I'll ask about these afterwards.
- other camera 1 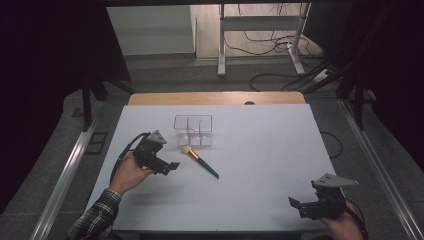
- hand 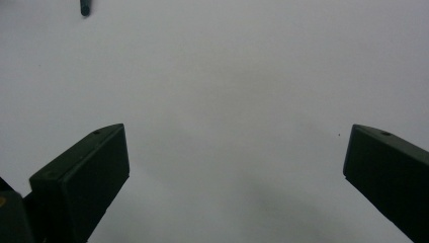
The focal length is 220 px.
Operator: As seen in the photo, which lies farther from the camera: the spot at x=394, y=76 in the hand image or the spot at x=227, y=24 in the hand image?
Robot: The spot at x=227, y=24 in the hand image
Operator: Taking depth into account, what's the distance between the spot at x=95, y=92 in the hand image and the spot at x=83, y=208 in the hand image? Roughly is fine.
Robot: Approx. 161 mm
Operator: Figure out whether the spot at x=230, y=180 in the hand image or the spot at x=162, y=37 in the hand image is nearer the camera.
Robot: The spot at x=230, y=180 in the hand image
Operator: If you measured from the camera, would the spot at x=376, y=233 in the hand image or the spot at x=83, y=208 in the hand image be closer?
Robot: The spot at x=83, y=208 in the hand image
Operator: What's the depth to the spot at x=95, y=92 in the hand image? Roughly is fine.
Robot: Approx. 198 mm
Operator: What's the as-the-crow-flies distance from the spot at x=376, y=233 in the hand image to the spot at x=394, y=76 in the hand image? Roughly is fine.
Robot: Approx. 123 mm
